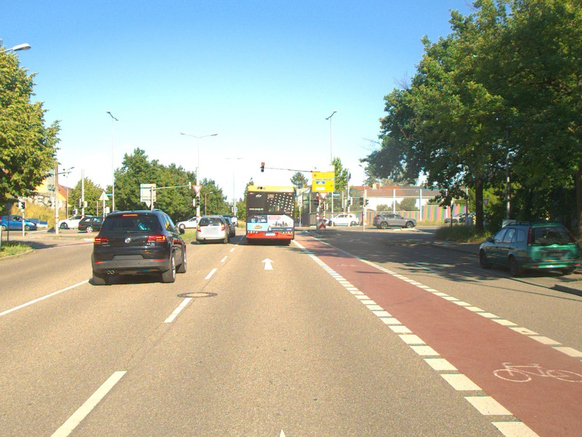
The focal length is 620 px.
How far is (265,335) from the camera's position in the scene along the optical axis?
320 inches

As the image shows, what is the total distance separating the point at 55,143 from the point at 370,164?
17.8 m

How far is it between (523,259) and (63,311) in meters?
12.0

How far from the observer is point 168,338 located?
7.87 meters

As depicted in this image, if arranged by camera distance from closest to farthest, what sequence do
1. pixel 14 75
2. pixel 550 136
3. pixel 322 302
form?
pixel 322 302
pixel 550 136
pixel 14 75

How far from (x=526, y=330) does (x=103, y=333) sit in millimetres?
5932

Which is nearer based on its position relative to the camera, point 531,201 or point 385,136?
point 531,201

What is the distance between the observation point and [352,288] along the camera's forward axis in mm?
13714

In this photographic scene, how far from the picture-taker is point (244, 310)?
10.3 meters

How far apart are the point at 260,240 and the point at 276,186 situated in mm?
3135

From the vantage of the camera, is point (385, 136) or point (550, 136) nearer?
point (550, 136)

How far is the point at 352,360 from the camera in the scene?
676 cm

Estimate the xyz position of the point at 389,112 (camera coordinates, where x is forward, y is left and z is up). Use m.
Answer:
(37.56, -6.03, 6.15)

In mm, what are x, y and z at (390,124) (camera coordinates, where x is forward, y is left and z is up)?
(36168, -5816, 5236)

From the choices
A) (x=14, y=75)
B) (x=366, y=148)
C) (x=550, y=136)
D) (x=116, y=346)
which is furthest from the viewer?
(x=366, y=148)

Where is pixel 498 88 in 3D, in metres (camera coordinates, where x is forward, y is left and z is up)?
(23.94, -8.07, 4.82)

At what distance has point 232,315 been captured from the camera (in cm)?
975

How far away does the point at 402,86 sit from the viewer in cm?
3615

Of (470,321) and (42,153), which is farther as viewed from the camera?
(42,153)

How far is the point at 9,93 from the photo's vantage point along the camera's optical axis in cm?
2836

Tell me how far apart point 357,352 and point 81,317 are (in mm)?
4831

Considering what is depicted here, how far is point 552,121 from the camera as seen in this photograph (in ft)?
68.0

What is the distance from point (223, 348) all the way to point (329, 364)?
1.39 meters
